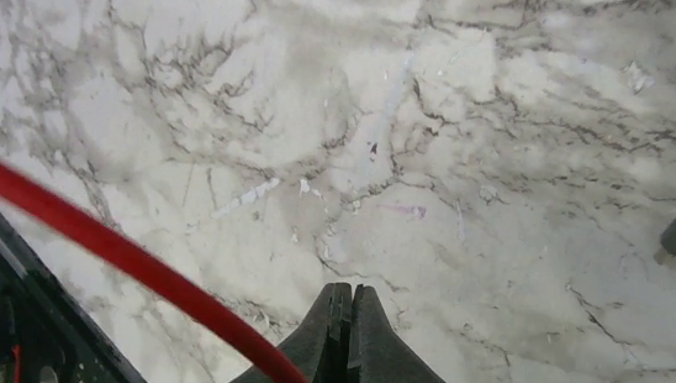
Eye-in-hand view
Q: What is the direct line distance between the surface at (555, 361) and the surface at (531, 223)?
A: Around 5cm.
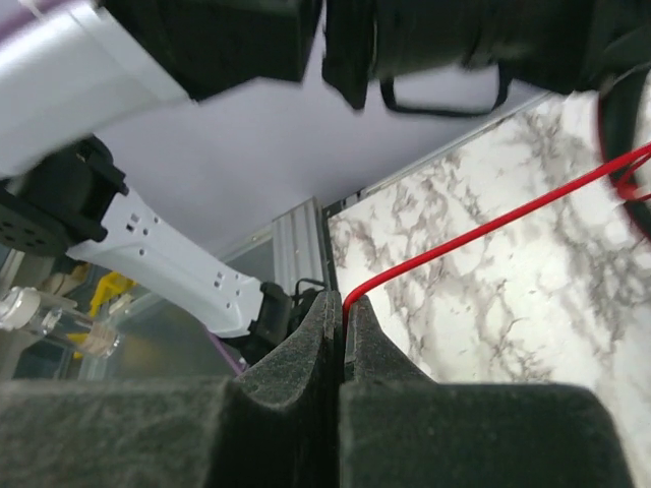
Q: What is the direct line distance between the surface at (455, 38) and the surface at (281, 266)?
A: Around 60cm.
